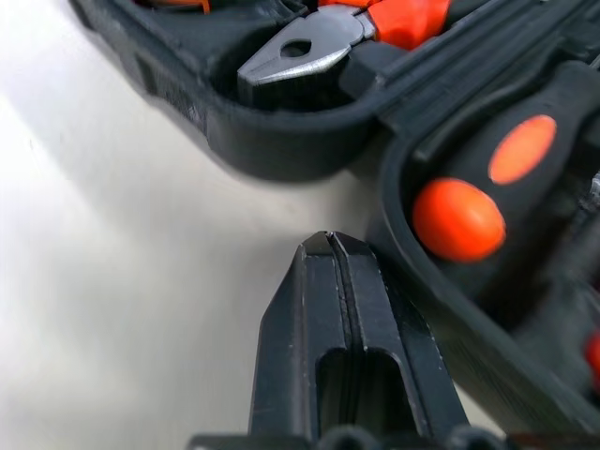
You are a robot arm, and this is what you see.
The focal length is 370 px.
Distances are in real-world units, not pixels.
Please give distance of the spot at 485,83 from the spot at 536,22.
Approximately 3.8 centimetres.
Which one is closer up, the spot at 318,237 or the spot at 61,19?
The spot at 318,237.
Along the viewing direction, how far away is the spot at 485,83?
Approximately 9.9 centimetres.
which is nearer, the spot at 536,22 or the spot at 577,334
The spot at 577,334.
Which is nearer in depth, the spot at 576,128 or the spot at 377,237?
The spot at 377,237.
